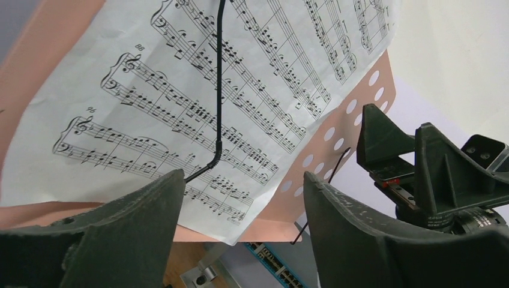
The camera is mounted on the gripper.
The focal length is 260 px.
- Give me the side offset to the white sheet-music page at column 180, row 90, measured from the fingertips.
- Just about 3.9 cm left.
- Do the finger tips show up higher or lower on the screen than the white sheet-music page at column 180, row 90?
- The finger tips are lower in the 2D image.
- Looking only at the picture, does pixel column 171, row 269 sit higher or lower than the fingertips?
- In the picture, pixel column 171, row 269 appears lower than the fingertips.
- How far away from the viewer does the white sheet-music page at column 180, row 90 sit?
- 15.7 cm.
